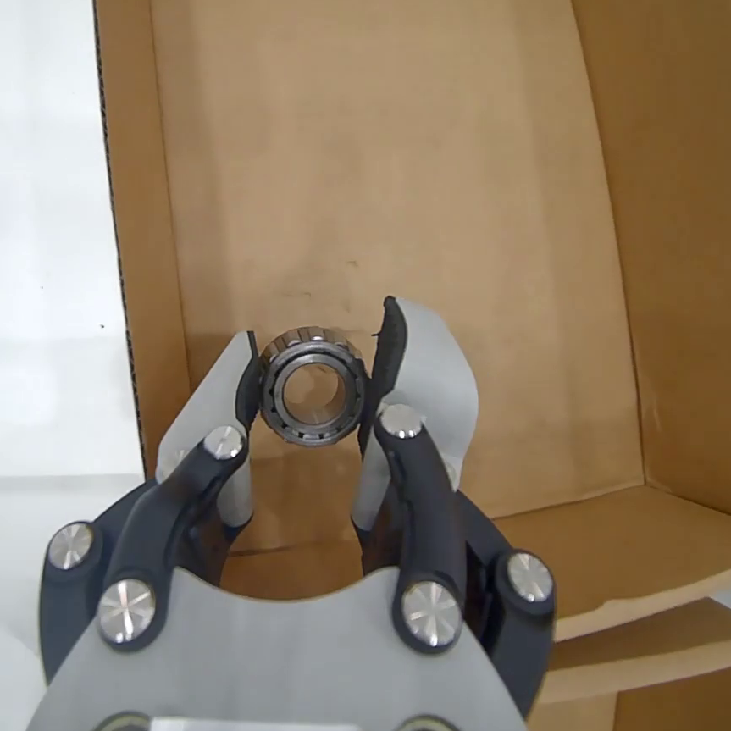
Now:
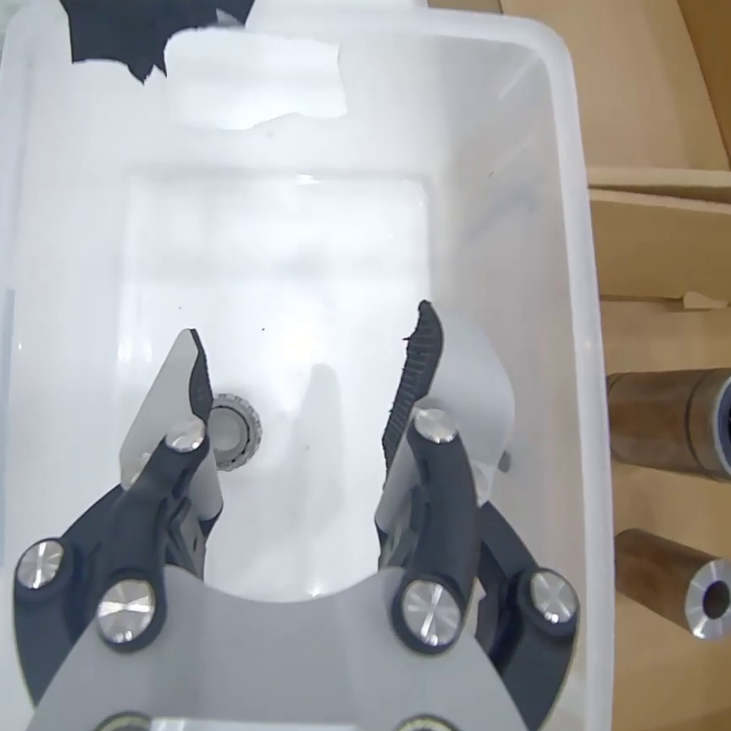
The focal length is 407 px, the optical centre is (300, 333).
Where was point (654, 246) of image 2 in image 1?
hidden
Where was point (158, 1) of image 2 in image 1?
out of view
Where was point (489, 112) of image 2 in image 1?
hidden
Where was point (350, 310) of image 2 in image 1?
hidden
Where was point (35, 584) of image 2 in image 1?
on the gripper
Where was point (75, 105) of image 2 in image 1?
out of view
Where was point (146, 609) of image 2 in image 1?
on the gripper
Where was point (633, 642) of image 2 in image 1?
out of view
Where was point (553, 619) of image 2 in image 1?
on the gripper
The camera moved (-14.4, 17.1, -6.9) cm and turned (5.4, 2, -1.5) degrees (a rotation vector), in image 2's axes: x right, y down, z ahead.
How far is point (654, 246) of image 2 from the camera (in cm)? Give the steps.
Same point in image 1: hidden, so can't triangulate
Depth by eye ≈ 18.4 cm
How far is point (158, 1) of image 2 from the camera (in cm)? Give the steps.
Same point in image 1: out of view, so can't triangulate
Depth by eye ≈ 13.1 cm
